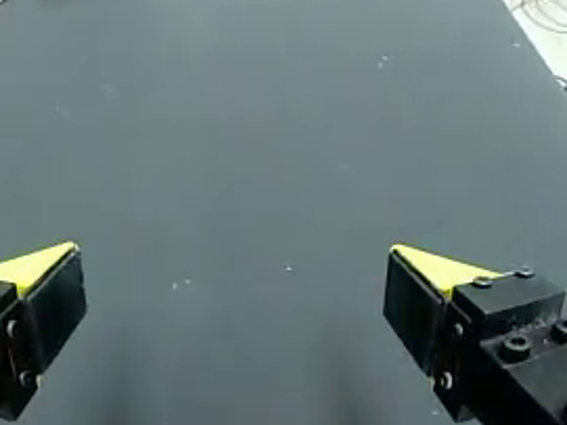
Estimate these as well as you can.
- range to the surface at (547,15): 1.600 m.
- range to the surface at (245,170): 0.258 m.
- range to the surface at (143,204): 0.244 m.
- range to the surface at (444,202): 0.252 m.
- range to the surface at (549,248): 0.237 m.
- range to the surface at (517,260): 0.234 m.
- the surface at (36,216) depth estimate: 0.235 m.
